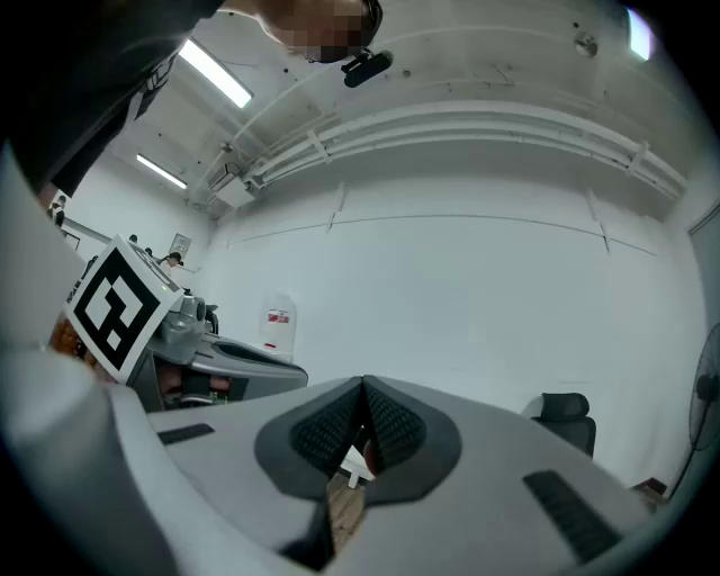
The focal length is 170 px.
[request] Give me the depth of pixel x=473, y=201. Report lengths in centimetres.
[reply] About 116.1 cm.
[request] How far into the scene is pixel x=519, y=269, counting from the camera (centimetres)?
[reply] About 89.6 cm.
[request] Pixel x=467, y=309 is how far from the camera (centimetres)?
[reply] About 98.5 cm.
